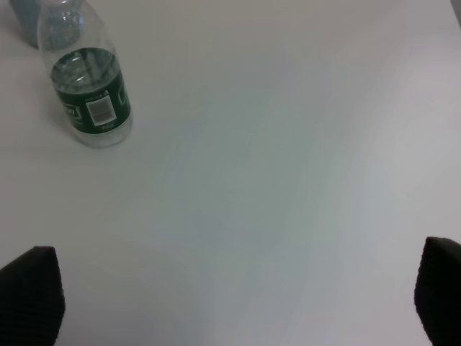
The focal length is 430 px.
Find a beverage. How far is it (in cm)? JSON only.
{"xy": [94, 136], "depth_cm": 38.9}
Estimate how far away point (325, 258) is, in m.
0.34
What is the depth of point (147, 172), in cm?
39.2
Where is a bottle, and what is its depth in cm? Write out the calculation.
Location: (90, 89)
Endpoints: (51, 81), (117, 58)
Apparent span = √((117 − 51)² + (81 − 58)²) = 70 px
Physical span ≈ 5.4 cm
Distance = focal length × physical span / apparent span = 430 × 5.4 / 70 = 33.2 cm
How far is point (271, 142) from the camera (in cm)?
41.3
